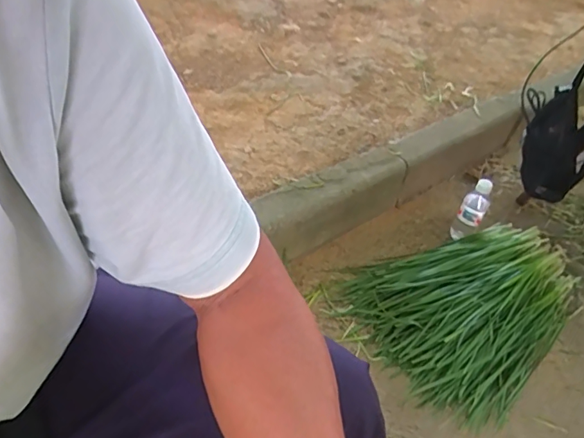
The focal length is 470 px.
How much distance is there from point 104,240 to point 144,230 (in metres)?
0.03

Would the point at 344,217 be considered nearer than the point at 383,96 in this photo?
Yes

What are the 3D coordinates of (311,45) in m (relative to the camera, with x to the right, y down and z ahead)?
(0.066, -0.573, 1.554)

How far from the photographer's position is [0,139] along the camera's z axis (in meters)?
0.21

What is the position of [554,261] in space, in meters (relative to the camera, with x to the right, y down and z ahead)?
(0.578, 0.093, 1.037)

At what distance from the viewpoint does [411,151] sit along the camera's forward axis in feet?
3.81

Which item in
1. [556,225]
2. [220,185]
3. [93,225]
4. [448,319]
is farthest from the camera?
[556,225]

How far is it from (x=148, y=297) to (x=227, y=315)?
130 mm

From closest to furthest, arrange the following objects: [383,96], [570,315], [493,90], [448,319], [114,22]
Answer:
[114,22] < [448,319] < [570,315] < [383,96] < [493,90]

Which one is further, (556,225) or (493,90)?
(493,90)

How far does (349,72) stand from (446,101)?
1.018 ft

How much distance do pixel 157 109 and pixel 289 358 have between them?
0.553ft

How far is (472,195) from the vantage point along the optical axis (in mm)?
1082

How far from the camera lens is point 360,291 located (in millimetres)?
1000

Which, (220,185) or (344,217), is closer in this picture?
(220,185)

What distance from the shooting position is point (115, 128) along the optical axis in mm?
237

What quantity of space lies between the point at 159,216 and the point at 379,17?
5.906 feet

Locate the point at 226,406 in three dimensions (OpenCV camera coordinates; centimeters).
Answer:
(-4.2, 12.0, 30.2)

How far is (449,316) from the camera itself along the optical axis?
0.92 metres

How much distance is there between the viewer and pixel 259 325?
1.016 feet

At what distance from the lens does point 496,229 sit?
1.08m

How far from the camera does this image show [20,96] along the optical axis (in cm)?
20.4

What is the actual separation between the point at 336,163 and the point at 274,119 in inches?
9.44
